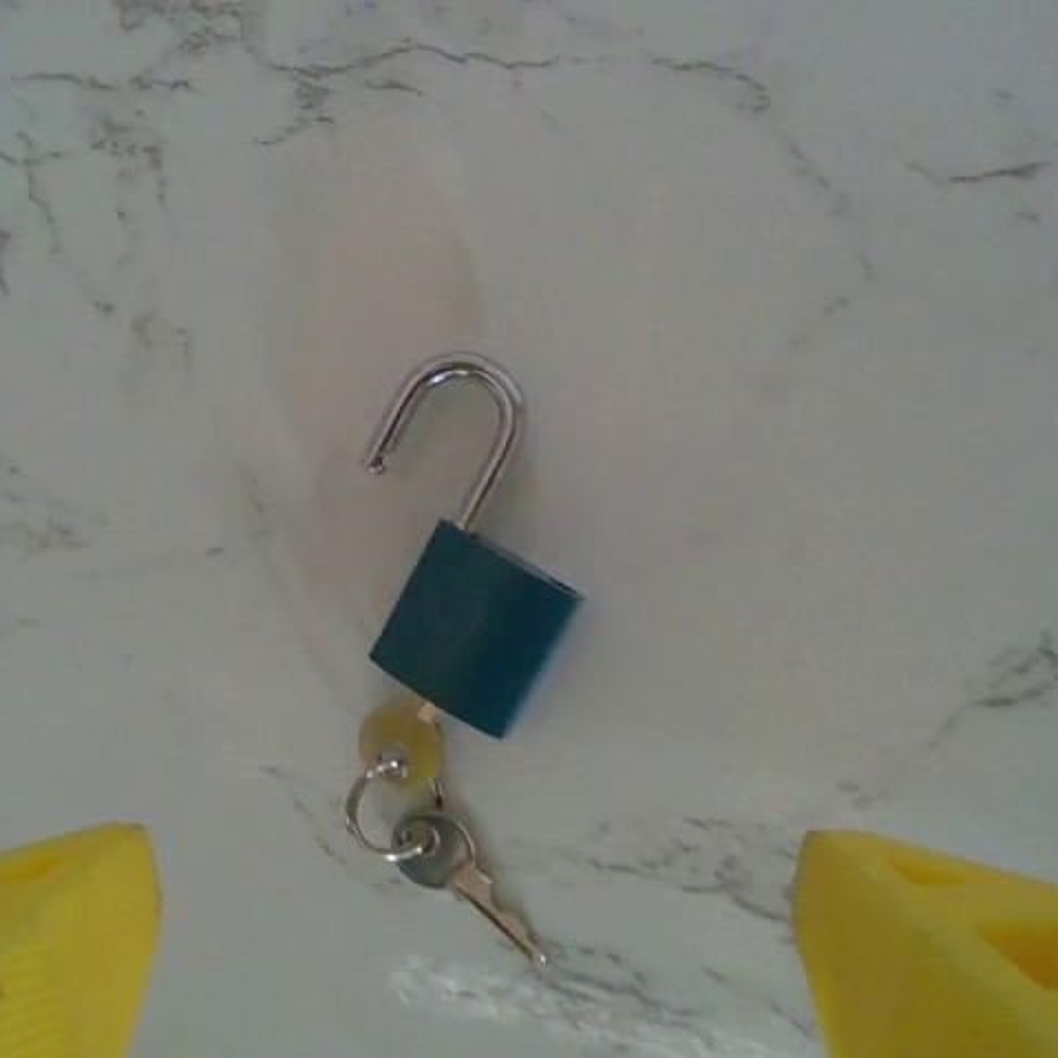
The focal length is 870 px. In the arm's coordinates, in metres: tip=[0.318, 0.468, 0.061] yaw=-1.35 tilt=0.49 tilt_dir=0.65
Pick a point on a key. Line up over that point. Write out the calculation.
Key: pixel (449, 866)
Going straight down, the gripper lands at: (538, 771)
Error right in the picture ≈ -0.015 m
Error up in the picture ≈ -0.015 m
Picture right, in the arm's axes = (cos(yaw), sin(yaw)) = (cos(-1.35), sin(-1.35)) = (0.219, -0.976)
Picture up, in the arm's axes = (-sin(yaw), cos(yaw)) = (0.976, 0.219)
Move = error right * picture right + error up * picture up = -0.015 * (0.219, -0.976) + (-0.015) * (0.976, 0.219) = (-0.018, 0.011) m
New position = tip + move = (0.318, 0.468) + (-0.018, 0.011) = (0.300, 0.479) m
Length of the move = sqrt((-0.018)^2 + 0.011^2) = 0.021 m
Lined up to begin with (within 0.02 m)? 0.021 >= 0.02, so no
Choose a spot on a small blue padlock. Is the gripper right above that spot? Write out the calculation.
Small blue padlock: pixel (478, 619)
Going straight down, the gripper lands at: (538, 771)
Error right in the picture ≈ -0.008 m
Error up in the picture ≈ 0.025 m
Picture right, in the arm's axes = (cos(yaw), sin(yaw)) = (cos(-1.35), sin(-1.35)) = (0.219, -0.976)
Picture up, in the arm's axes = (-sin(yaw), cos(yaw)) = (0.976, 0.219)
Move = error right * picture right + error up * picture up = -0.008 * (0.219, -0.976) + 0.025 * (0.976, 0.219) = (0.023, 0.013) m
New position = tip + move = (0.318, 0.468) + (0.023, 0.013) = (0.341, 0.481) m
Length of the move = sqrt(0.023^2 + 0.013^2) = 0.026 m
Lined up (within 0.02 m)? 0.026 >= 0.02, so no
